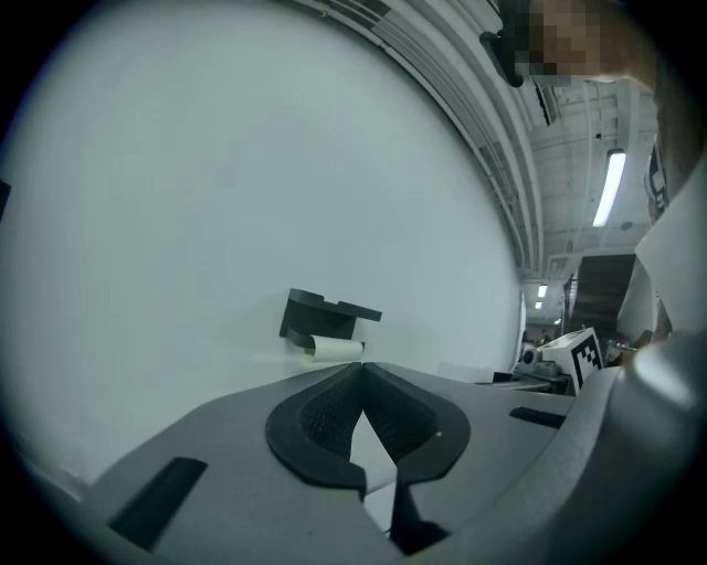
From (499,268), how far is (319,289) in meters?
1.755

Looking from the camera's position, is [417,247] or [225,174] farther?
[417,247]

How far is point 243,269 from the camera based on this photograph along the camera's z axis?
0.869 ft

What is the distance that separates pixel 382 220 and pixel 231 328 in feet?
1.461

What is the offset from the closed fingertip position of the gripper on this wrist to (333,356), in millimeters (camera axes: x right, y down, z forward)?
(-45, 69, 147)

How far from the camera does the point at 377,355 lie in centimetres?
44.4

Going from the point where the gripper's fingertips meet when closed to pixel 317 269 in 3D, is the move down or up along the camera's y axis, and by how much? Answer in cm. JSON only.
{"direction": "up", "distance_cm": 8.0}

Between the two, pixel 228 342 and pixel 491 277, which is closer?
pixel 228 342

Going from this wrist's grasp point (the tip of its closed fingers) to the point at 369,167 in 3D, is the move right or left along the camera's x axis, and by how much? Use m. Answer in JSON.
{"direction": "right", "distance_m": 0.033}

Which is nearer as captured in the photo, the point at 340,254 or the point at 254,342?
the point at 254,342

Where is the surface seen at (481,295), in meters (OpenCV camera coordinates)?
(0.820, 0.084, 0.942)

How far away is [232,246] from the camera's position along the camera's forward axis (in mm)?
252

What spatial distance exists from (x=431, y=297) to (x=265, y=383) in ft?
1.895

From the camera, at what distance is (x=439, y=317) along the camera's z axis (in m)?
0.626

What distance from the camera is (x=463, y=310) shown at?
2.493ft

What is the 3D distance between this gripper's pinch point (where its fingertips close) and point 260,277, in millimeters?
259

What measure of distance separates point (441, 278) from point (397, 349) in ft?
1.137

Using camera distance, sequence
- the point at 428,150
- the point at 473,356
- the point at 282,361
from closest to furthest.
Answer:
1. the point at 282,361
2. the point at 428,150
3. the point at 473,356

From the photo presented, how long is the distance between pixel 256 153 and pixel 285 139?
3.18 inches

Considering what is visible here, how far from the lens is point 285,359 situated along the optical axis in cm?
30.5

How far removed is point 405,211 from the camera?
0.518 meters

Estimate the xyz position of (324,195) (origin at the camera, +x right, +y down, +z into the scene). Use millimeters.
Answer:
(-72, -199, 355)

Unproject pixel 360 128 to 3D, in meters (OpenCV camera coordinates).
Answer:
(0.016, -0.487, 0.416)

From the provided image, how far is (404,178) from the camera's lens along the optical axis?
52.5 cm

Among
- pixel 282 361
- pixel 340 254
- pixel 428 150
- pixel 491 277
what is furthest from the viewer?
pixel 491 277

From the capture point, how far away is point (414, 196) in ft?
1.806

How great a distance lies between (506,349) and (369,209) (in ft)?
7.631
